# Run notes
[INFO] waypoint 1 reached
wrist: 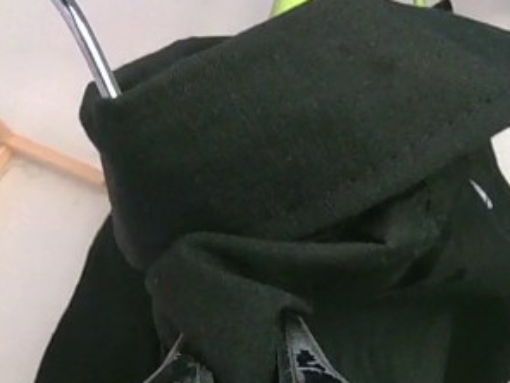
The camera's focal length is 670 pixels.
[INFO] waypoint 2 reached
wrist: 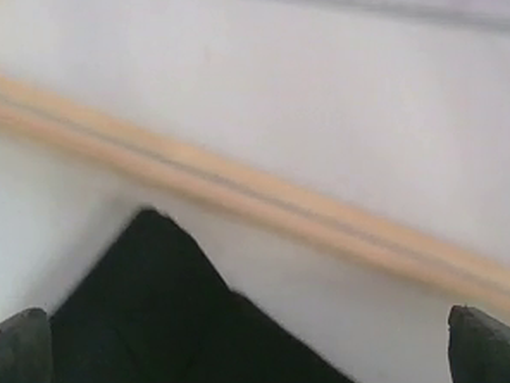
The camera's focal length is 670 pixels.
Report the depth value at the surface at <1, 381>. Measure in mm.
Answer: 118
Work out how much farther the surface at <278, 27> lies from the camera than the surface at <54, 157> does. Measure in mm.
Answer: 153
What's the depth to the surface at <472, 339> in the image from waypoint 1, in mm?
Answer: 187
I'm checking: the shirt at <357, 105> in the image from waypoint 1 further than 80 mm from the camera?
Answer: Yes.
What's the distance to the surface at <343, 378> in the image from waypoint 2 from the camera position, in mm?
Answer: 388
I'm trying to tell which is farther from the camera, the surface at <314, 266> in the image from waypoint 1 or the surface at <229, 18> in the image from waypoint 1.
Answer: surface at <229, 18> in the image from waypoint 1
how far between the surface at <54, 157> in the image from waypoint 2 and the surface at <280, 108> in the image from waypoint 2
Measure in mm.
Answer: 179
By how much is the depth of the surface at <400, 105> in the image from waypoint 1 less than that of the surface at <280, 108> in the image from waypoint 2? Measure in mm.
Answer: 394
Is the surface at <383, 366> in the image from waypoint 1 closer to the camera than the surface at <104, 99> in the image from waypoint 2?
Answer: Yes.
